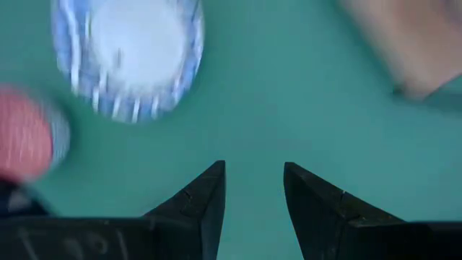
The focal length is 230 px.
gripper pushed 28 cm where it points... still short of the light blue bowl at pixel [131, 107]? no
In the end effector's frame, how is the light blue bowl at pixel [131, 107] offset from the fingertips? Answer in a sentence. In the end effector's own frame, reaching the light blue bowl at pixel [131, 107] takes a move of 14.5 cm to the left, 2.3 cm down and 20.3 cm forward.
